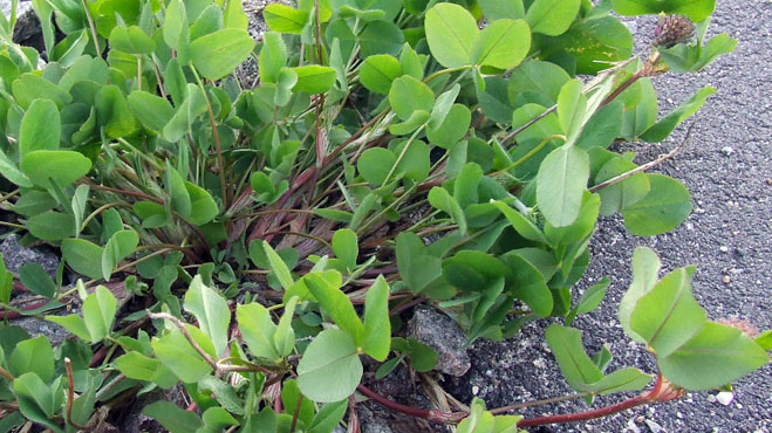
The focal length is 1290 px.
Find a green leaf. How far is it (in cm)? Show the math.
Position in the image: (712, 358)
Edges: (661, 371), (763, 346)
Span in the image = sqrt((763 - 661)^2 + (371 - 346)^2) = 105 px
Real span: about 3.5 cm
Depth = focal length * real span / span in the image = 1290 * 3.5 / 105 = 43.0 cm
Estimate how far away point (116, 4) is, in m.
0.586
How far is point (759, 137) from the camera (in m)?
0.693
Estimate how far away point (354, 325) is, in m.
0.462
